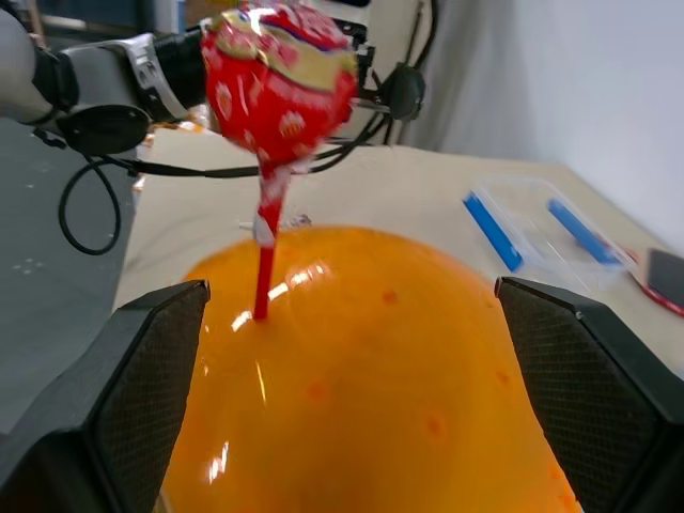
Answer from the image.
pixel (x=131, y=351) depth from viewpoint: 0.066 meters
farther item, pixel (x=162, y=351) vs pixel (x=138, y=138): pixel (x=138, y=138)
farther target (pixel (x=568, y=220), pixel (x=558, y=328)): pixel (x=568, y=220)
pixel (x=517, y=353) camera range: 0.096 meters
